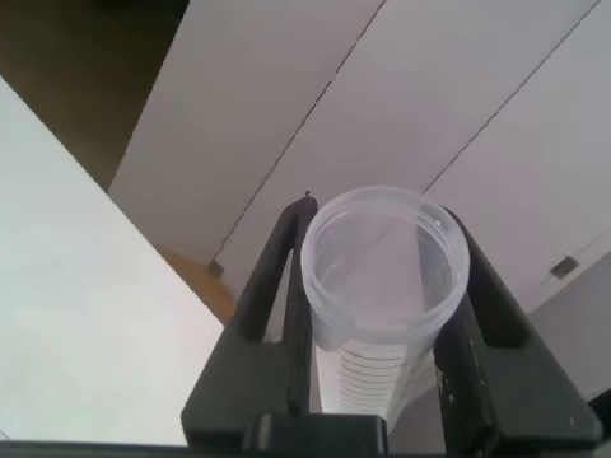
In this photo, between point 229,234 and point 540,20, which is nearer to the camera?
point 540,20

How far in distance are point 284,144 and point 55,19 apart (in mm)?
1912

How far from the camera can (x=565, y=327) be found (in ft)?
2.922

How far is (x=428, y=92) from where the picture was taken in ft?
3.317

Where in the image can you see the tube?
[382, 305]

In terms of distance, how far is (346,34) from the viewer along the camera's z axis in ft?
3.546

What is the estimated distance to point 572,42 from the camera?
2.708 feet

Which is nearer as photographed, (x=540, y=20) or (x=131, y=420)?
(x=131, y=420)

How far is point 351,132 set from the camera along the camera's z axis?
1.139 metres

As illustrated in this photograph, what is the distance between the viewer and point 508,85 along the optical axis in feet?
3.003

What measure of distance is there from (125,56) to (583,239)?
2.560 meters

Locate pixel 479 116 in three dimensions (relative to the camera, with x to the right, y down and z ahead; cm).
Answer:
(41.5, -26.8, 96.0)

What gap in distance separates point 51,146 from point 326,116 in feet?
2.645

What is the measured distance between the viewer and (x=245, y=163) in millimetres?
1303

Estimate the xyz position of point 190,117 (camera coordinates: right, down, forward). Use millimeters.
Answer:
(-326, -317, 1206)

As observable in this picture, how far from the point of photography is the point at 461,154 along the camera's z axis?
3.274 ft

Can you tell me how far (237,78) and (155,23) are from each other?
239.5 centimetres

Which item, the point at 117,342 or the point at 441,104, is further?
the point at 441,104
